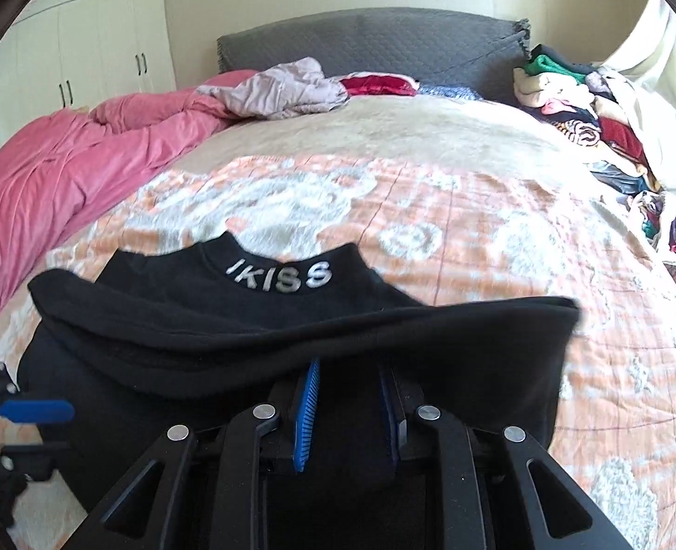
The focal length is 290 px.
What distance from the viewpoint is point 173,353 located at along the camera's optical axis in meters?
0.14

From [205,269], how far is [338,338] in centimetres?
17.6

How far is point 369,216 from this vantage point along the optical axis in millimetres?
310

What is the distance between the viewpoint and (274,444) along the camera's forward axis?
6.5cm

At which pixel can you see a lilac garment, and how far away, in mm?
(285,89), 847 mm

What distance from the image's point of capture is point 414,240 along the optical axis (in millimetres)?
271

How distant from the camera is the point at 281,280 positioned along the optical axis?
21.9 cm

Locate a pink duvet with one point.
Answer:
[71, 168]

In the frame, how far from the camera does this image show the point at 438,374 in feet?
0.39

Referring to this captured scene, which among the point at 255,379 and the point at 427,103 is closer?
the point at 255,379

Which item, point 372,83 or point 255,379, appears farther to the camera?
point 372,83

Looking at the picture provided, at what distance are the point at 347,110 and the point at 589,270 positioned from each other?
0.92 m

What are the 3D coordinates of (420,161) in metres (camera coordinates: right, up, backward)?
(0.141, 0.197, -0.450)

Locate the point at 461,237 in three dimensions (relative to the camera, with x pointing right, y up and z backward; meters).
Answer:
(0.125, 0.039, -0.270)

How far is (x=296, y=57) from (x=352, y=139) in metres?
1.54

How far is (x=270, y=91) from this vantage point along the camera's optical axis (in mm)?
845

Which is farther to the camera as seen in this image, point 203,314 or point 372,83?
point 372,83

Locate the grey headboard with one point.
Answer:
(373, 37)

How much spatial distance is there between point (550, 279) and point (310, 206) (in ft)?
0.90

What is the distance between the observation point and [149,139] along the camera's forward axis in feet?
1.96
